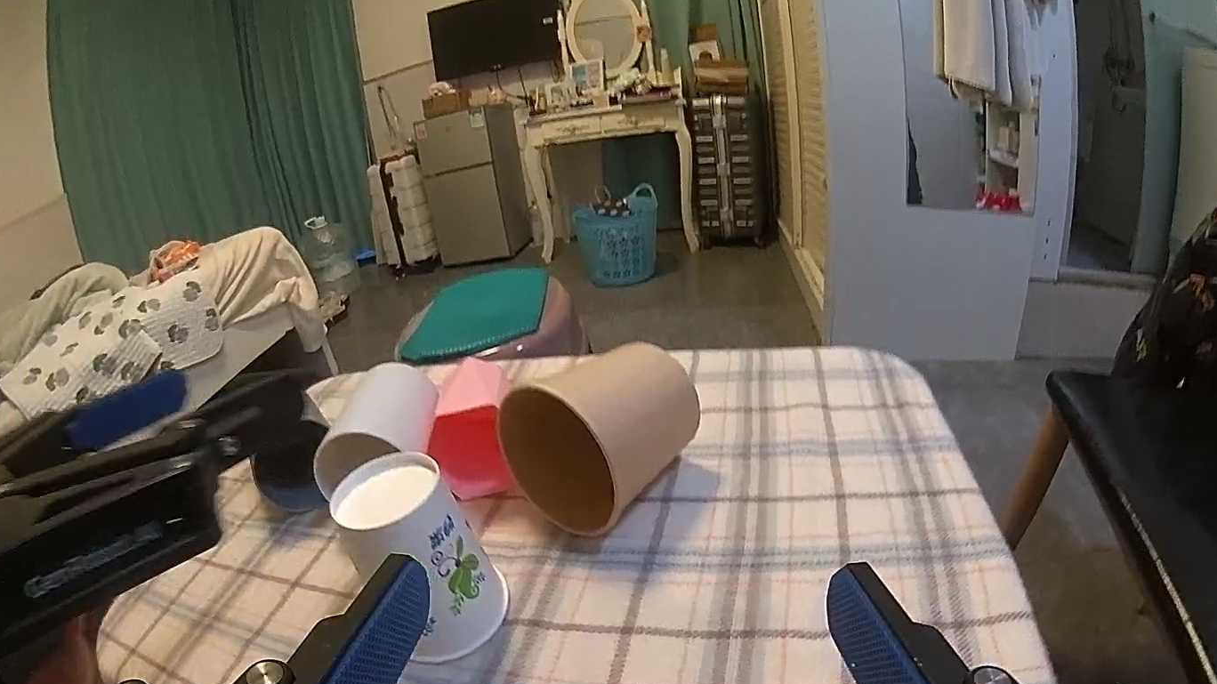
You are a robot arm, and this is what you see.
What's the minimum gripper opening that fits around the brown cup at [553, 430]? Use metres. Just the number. 0.077
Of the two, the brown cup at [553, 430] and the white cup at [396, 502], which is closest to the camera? white cup
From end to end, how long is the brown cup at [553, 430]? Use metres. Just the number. 0.114
